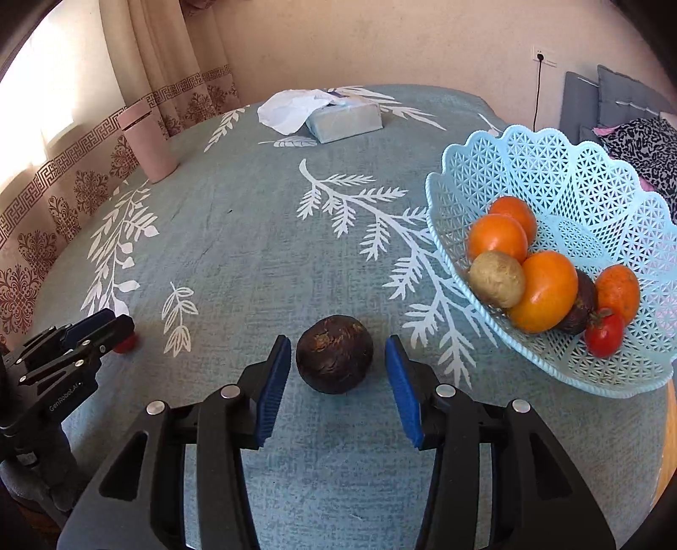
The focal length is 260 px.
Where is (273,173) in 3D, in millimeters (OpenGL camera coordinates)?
(-70, 119, -276)

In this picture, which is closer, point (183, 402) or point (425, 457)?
point (425, 457)

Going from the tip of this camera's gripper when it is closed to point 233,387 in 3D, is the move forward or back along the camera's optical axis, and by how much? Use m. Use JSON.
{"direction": "back", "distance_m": 0.054}

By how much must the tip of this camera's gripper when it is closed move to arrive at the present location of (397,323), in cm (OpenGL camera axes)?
(3.4, 1.1, -1.5)

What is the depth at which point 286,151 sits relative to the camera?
0.308m

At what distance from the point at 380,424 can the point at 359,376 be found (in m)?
0.030

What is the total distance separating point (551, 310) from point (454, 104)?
0.422 m

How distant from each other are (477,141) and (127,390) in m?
0.333

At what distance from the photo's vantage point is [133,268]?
22.6cm

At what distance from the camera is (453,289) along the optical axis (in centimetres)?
15.1

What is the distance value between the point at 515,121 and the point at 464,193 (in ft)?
4.496

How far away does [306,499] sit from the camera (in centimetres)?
8.8

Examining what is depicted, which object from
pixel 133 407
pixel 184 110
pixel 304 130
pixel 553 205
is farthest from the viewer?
pixel 184 110

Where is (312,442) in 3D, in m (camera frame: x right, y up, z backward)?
(-0.011, -0.081, -0.109)

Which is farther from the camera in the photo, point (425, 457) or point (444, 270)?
point (444, 270)

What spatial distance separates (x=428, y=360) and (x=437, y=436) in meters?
0.069

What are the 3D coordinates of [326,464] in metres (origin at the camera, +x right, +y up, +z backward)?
(-0.004, -0.089, -0.101)

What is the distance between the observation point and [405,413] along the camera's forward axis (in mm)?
77

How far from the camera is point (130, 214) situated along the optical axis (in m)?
0.312

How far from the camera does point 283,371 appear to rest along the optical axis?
0.101 metres

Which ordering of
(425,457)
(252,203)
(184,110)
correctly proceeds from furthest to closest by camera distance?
(184,110), (252,203), (425,457)

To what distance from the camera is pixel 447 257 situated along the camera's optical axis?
116 millimetres

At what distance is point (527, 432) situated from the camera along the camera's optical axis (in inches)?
1.90

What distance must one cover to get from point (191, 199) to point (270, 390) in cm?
29.5

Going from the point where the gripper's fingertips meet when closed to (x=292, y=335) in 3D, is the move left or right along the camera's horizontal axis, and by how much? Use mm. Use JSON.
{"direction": "left", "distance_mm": 26}

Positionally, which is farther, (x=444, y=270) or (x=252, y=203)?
(x=252, y=203)

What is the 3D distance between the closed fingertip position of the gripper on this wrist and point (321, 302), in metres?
0.040
